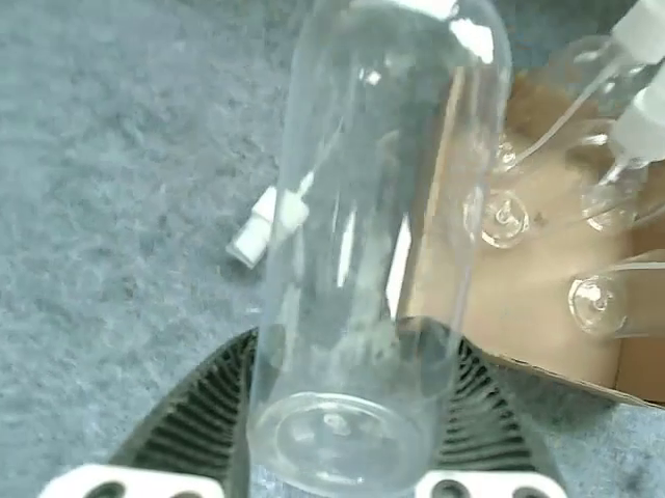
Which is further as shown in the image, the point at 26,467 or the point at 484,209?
the point at 484,209

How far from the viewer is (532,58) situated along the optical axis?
1.053 ft

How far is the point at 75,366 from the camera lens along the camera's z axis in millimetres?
217

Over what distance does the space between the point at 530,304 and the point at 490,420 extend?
17.8 cm

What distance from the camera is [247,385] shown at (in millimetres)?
124

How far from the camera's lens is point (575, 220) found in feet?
0.955

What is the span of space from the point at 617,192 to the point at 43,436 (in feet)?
1.126

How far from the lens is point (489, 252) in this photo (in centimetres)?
27.2

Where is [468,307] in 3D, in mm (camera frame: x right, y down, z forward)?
(69, 32, 261)

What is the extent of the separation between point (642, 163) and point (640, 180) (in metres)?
0.135

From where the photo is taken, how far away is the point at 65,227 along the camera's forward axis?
9.14 inches

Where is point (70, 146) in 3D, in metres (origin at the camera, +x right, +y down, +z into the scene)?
(-0.142, -0.053, 0.244)

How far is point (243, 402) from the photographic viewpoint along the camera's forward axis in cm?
11.7

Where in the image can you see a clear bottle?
(384,187)

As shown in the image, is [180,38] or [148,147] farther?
[180,38]

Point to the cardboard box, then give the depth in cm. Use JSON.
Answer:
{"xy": [540, 311], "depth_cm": 27.0}

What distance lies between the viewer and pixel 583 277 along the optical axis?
0.282 meters

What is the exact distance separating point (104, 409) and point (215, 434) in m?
0.140
